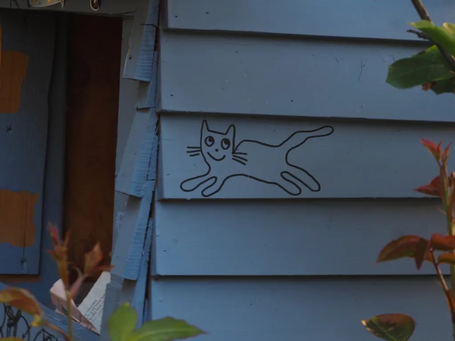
Question: What's the folded newspaper's width?
a. 0.05 metres
b. 0.03 metres
c. 0.11 metres
d. 0.24 metres
Answer: c.

Question: What is the depth value of the weathered wooden shingle at (143, 276)?
a. 3.89 metres
b. 1.38 metres
c. 2.32 metres
Answer: b.

